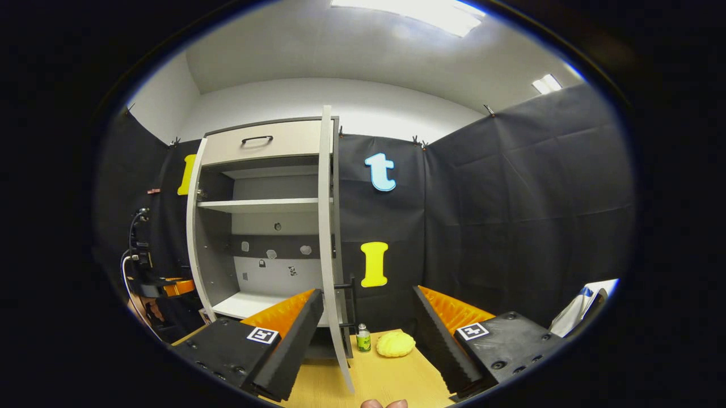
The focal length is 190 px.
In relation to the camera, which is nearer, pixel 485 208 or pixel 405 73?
pixel 485 208

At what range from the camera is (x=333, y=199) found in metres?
0.401

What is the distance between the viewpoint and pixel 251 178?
2.188 ft

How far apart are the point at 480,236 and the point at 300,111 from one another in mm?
1672

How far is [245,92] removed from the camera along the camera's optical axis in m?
1.201

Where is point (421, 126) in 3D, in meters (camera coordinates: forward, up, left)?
(1.546, 0.906, -0.549)

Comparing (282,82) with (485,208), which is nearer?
(485,208)

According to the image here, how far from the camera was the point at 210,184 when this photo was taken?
0.468m

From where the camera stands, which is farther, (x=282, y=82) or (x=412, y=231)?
(x=282, y=82)

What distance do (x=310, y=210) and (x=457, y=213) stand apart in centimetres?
70.1

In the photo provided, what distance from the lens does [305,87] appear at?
1.399 meters

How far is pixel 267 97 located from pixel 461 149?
5.735 ft

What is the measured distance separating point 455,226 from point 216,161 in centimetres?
104.4

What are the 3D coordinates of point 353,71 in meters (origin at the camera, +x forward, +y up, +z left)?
(1.446, 1.692, 0.117)

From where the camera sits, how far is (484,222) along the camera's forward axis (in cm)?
69.6

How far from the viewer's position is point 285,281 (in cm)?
68.6

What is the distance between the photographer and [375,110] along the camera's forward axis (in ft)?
4.884
